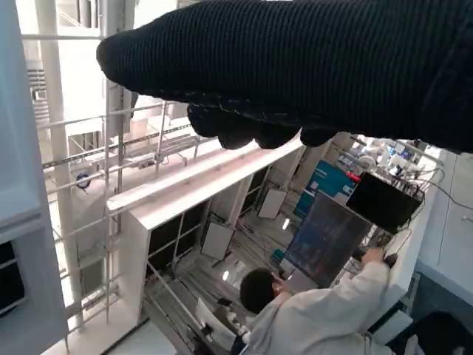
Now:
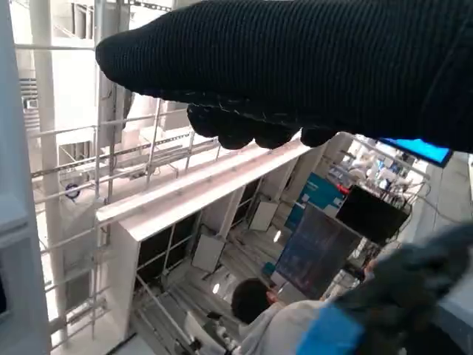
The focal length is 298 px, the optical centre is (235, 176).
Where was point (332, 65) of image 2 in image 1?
on the gripper
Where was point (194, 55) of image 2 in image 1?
on the gripper
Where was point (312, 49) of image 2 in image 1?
on the gripper
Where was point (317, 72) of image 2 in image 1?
on the gripper
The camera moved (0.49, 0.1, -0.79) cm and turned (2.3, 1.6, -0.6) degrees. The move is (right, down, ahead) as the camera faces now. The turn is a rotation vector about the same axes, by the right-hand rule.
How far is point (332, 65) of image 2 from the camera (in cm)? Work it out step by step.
In image 1: it moves with the camera, so can't triangulate
Depth ≈ 5.4 cm
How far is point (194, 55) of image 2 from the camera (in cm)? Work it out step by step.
In image 1: it moves with the camera, so can't triangulate
Depth ≈ 6.5 cm
